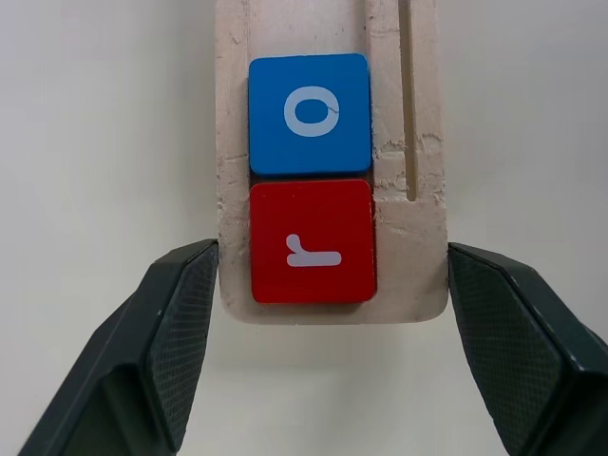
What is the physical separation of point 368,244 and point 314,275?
0.015 m

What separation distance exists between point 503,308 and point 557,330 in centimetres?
1.1

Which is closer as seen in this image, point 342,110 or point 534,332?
point 534,332

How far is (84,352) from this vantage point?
0.060 m

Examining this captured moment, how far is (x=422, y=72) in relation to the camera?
0.098 meters

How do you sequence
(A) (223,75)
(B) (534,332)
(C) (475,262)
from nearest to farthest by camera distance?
(B) (534,332) < (C) (475,262) < (A) (223,75)

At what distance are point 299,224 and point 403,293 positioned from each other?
32 mm

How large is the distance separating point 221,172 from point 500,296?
75 millimetres

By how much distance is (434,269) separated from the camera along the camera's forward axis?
3.75 inches

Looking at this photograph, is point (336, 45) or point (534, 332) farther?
point (336, 45)

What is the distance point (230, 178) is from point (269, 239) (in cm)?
2.2

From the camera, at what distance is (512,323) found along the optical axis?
0.227 ft

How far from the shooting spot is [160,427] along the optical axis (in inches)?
2.53

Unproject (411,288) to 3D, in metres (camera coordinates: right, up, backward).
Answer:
(0.028, -0.015, -0.096)

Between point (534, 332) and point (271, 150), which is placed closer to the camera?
point (534, 332)

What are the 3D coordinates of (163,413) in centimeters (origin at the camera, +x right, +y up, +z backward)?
(-2.4, -3.2, -6.4)

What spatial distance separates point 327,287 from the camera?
0.092 metres

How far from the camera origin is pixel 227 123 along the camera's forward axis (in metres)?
0.104

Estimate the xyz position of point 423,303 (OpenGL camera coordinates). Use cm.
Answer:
(3.0, -1.9, -9.5)

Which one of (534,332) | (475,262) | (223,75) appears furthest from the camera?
(223,75)

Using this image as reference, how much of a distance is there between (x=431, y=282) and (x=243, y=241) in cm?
5.0

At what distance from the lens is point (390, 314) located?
9.6cm

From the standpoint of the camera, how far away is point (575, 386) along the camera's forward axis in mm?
57
